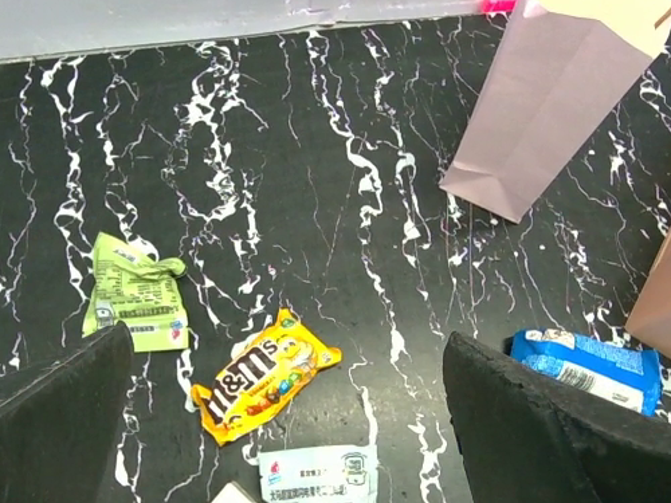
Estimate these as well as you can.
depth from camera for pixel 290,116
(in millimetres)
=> 533 millimetres
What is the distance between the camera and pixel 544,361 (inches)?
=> 16.5 inches
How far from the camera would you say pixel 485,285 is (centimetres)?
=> 47.9 centimetres
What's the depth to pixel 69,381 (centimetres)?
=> 10.4 centimetres
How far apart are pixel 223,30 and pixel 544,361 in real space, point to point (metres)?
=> 0.455 metres
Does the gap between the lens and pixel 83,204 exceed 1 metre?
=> No
